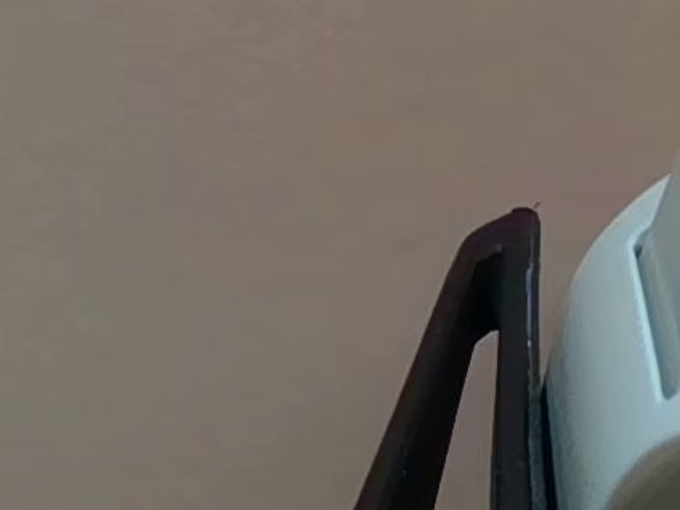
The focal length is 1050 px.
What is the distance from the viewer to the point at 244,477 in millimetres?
366

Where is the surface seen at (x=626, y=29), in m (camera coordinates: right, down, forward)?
(0.078, -0.061, 0.277)

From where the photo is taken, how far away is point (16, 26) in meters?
0.259

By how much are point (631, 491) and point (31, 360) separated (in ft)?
0.845

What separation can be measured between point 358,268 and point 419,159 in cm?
4.1

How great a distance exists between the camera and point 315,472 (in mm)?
369

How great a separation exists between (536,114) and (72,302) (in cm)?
13.9

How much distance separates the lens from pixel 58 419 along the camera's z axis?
0.337 m

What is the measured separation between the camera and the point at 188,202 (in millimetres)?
294

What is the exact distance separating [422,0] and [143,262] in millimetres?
106

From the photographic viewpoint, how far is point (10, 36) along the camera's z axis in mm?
260

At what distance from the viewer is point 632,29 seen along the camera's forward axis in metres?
0.277

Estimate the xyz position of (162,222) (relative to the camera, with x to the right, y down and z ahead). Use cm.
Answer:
(-4.5, -0.8, 29.7)

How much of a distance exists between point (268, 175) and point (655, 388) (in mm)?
206

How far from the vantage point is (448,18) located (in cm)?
26.9

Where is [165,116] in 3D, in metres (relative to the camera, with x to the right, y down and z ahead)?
(-0.041, -0.034, 0.277)

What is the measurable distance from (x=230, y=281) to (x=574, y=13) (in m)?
0.123

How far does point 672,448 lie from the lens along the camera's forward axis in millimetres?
88
